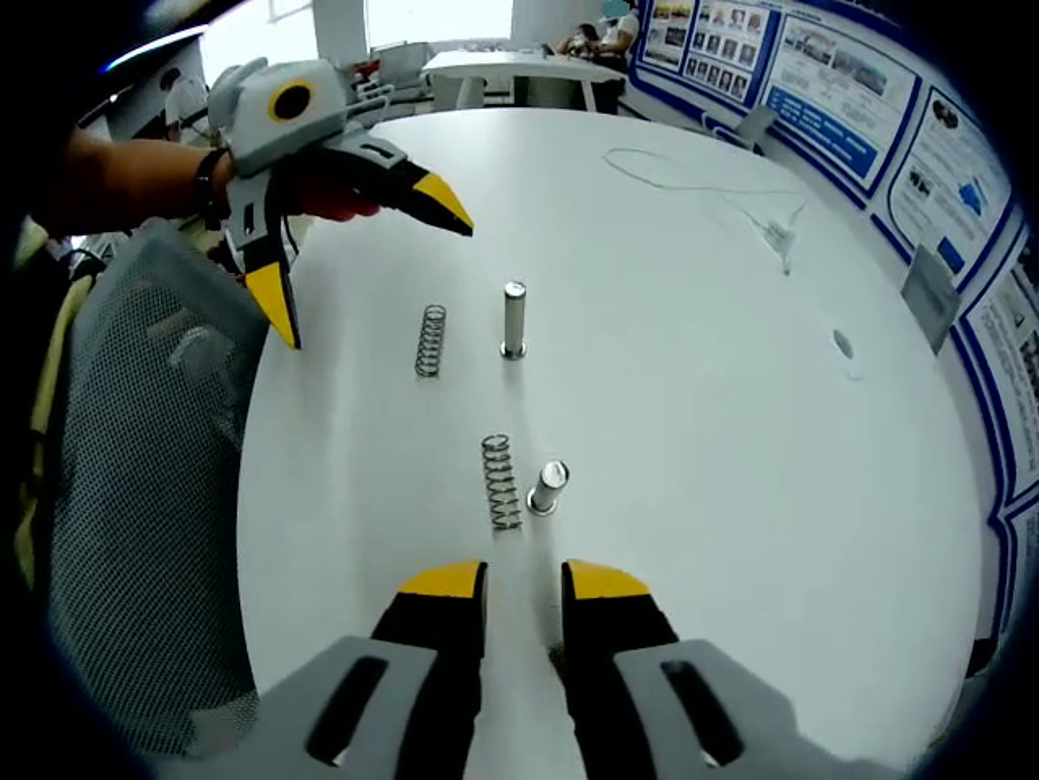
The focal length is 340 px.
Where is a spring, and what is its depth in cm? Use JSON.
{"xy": [504, 499], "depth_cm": 18.4}
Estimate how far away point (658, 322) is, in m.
0.253
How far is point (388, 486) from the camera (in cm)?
18.3
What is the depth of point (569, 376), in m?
0.224
